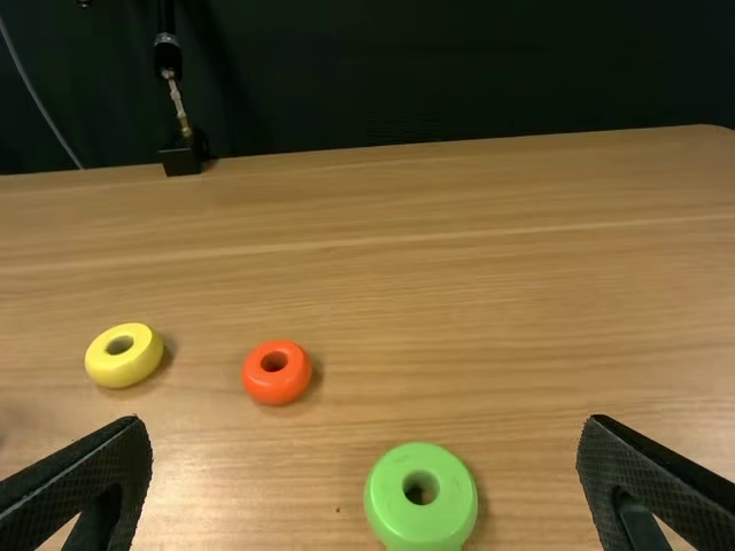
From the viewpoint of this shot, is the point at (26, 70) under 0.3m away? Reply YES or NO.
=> NO
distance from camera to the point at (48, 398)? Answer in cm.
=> About 29.4cm.
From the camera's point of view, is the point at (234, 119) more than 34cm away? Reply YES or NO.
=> YES
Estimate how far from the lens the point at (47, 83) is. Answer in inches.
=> 26.4in.
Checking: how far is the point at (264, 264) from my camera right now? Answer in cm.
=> It's about 39.9cm away.
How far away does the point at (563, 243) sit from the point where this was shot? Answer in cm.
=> 39.0cm or so.
